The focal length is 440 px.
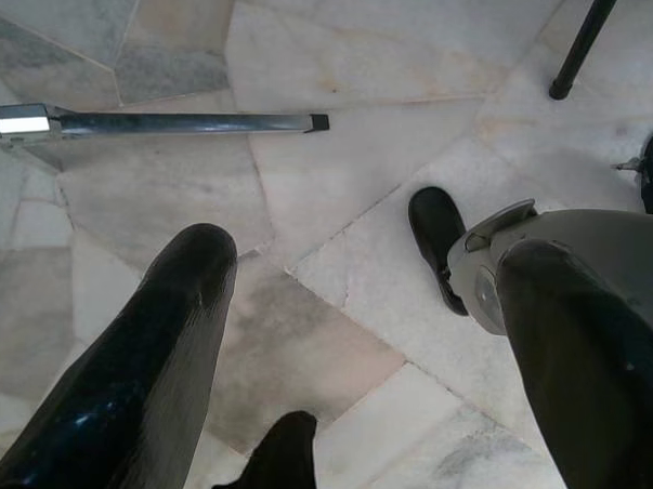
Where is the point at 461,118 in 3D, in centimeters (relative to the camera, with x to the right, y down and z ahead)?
(17.6, -16.3, 56.1)

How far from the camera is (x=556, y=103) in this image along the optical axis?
1.786 ft

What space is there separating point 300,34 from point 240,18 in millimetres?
78

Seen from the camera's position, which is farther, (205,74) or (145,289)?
(205,74)

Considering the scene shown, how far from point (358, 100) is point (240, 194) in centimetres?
19.9

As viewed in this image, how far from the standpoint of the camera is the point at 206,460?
62.3 cm

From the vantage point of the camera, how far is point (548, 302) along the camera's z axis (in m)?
0.078

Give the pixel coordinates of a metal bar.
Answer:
[160,121]

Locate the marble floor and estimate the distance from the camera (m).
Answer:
(343,184), 0.583 m

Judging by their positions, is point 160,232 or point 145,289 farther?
point 160,232

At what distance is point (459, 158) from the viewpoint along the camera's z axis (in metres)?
0.568

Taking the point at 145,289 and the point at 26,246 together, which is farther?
the point at 26,246

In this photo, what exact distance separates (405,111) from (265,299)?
0.312 metres

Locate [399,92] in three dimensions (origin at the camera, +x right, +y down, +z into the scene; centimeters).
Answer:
(9.5, -19.7, 56.4)

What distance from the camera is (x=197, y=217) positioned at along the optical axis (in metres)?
0.588

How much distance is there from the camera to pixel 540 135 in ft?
1.810

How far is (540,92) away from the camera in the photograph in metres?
0.545

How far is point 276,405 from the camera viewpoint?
61.0 centimetres

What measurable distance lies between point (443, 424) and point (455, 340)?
12.1 centimetres
